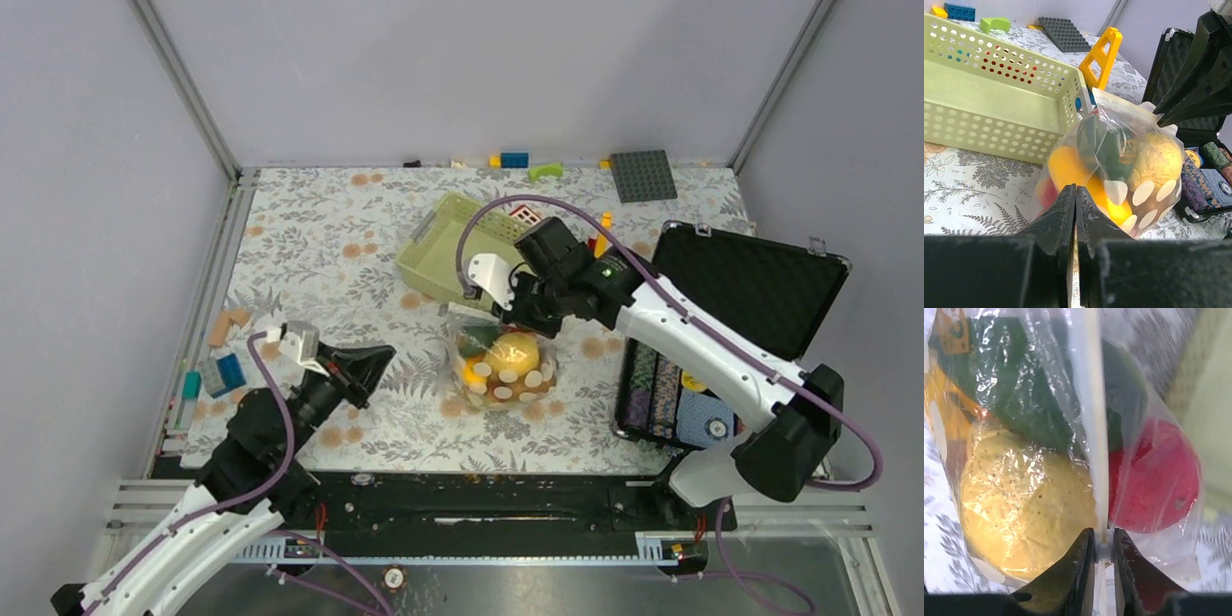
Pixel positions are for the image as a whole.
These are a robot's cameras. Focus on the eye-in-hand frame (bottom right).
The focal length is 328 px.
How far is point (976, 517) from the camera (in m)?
0.152
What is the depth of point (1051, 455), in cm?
14.5
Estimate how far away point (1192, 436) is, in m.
0.342
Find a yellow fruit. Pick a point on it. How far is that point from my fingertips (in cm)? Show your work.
Where the fingertips would meet: at (1104, 533), depth ≈ 14.9 cm
Yellow fruit: at (1025, 500), depth ≈ 14.7 cm
Ahead = object depth − fingertip depth = 14.7 − 14.9 = -0.2 cm
Right of the fingertips ≈ -3.5 cm
Down from the fingertips ≈ -1.5 cm
Straight-line distance = √(ahead² + right² + down²) = √((-0.2)² + (-3.5)² + (-1.5)²) = 3.8 cm
